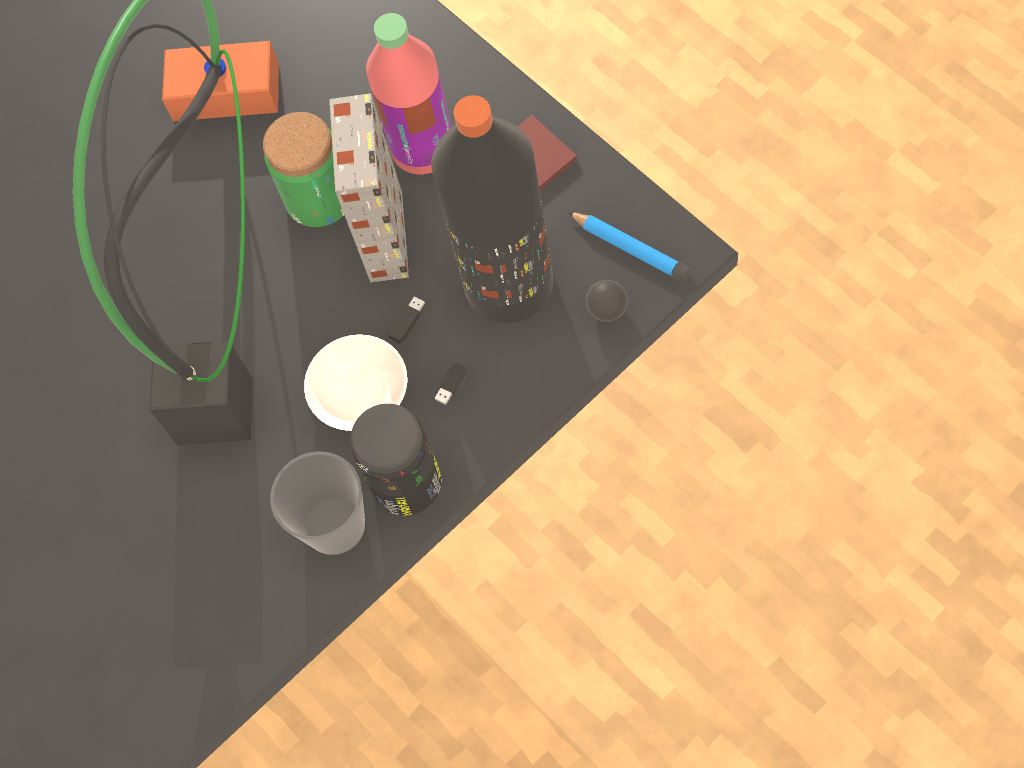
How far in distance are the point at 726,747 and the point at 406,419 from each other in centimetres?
85.0

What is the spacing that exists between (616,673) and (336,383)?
0.719 metres

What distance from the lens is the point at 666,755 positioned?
2.071 meters

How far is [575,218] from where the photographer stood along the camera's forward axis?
1623mm

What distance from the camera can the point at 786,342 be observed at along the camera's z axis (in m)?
2.275

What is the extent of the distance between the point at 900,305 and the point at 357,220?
3.376 ft

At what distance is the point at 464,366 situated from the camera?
157.3cm

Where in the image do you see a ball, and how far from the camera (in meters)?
(606, 300), 1.553 meters

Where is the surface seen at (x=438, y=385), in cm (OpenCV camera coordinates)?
(-7.1, 0.1, 157.7)

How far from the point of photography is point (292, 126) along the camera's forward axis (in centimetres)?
157.1

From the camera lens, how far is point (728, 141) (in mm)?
2408

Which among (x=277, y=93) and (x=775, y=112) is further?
(x=775, y=112)

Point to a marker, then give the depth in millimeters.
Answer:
(633, 246), 1598 millimeters

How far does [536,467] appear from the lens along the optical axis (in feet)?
7.341

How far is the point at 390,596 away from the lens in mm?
2186

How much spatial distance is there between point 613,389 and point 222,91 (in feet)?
2.619

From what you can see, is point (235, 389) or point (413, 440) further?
point (235, 389)

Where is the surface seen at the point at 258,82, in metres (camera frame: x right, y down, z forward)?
(-0.259, -0.308, 1.678)

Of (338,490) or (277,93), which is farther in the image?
(277,93)
